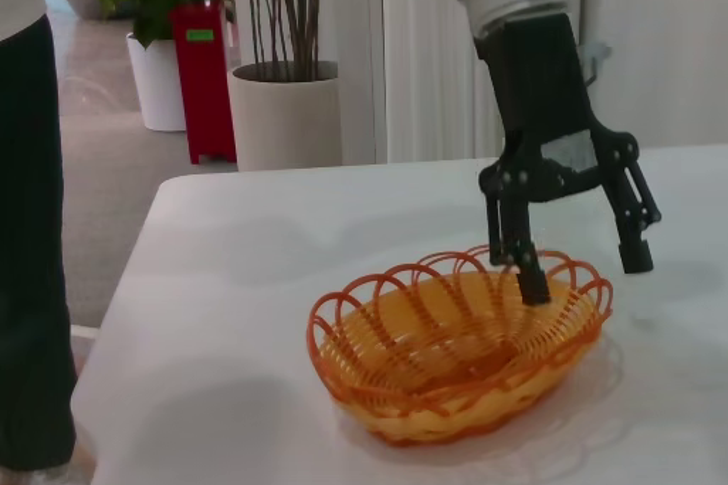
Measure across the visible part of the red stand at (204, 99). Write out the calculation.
Physical span ≈ 54.3 cm
Opposite edges: (195, 4), (210, 158)
Span in pixels = √((210 − 195)² + (158 − 4)²) = 155 px
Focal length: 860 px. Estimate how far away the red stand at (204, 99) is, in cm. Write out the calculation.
Depth = focal length × physical span ÷ span in pixels = 860 × 54.3 ÷ 155 = 301.3 cm
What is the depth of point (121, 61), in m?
4.511
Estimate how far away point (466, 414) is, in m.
0.386
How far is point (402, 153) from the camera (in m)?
1.864
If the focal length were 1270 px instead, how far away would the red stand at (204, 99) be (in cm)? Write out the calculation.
Depth = focal length × physical span ÷ span in pixels = 1270 × 54.3 ÷ 155 = 444.9 cm
